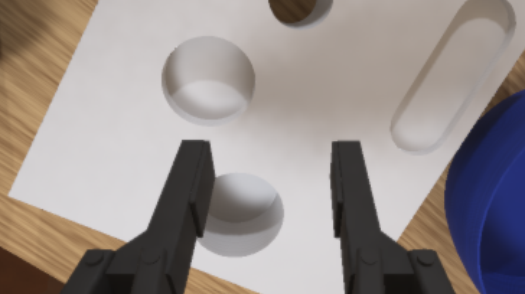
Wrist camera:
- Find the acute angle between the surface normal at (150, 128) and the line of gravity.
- roughly 0 degrees
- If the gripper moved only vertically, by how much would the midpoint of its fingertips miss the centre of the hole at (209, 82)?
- roughly 3.2 centimetres
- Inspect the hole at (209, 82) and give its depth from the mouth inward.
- roughly 1.0 centimetres
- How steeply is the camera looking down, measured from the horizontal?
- roughly 70 degrees
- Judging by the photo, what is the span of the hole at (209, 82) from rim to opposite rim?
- roughly 4.0 centimetres
